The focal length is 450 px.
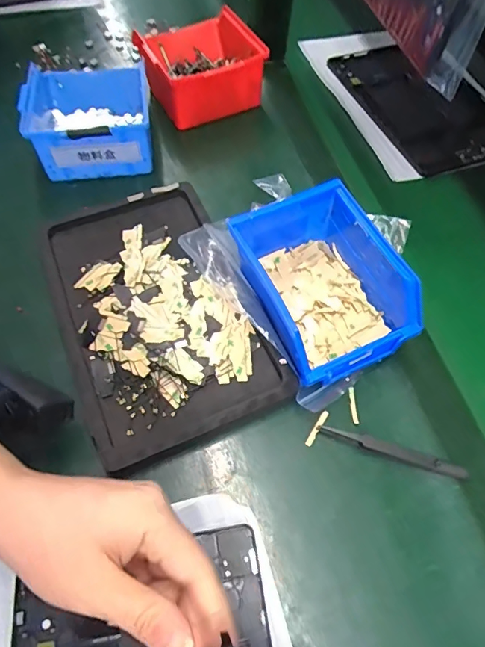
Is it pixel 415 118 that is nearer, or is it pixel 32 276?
pixel 32 276

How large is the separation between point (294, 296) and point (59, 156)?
1.023 ft

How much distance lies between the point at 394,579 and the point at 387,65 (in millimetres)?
657

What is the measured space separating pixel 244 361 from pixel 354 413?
9.8cm

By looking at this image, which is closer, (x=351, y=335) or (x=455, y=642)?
(x=455, y=642)

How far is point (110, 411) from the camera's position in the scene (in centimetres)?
34.7

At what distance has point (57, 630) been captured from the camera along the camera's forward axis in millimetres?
280

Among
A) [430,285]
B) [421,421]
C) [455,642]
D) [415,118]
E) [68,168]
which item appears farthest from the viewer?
[415,118]

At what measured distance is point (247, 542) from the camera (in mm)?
306

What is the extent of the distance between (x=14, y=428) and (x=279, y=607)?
21.2 centimetres

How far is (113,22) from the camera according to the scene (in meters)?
0.997

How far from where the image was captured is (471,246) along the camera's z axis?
0.496m

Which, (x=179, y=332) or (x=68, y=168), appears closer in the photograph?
(x=179, y=332)

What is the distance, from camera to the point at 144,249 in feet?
1.428

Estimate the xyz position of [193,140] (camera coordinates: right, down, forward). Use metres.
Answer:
(-0.063, -0.236, 0.578)

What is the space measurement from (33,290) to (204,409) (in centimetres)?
20.8

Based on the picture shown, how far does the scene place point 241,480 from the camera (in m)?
0.333

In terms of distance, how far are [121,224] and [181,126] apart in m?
0.198

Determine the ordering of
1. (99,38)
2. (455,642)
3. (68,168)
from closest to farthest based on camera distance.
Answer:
1. (455,642)
2. (68,168)
3. (99,38)

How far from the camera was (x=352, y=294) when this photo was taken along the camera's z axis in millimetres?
391

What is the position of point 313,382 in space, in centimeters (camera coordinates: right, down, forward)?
(5.3, 4.4, 33.6)

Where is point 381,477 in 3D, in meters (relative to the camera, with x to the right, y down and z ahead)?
(0.104, 0.114, 0.334)

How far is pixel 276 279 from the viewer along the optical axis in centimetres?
40.8
